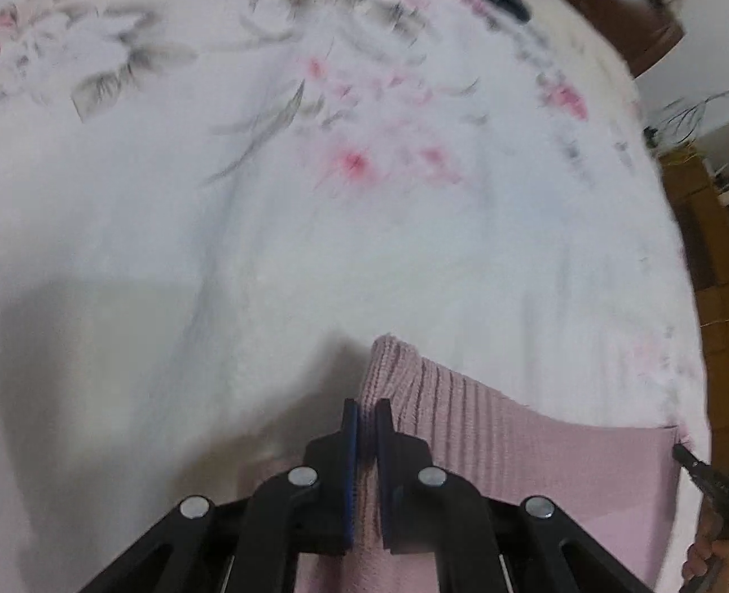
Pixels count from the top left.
> Between the spot at pixel <461, 133> and the spot at pixel <166, 108>, what's the distance in mm?
about 204 mm
> How far does the dusty pink ribbed knit garment near <505, 441> lie from the point of view of this shot in mm?
about 166 mm
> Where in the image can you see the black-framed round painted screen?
I don't see a black-framed round painted screen.
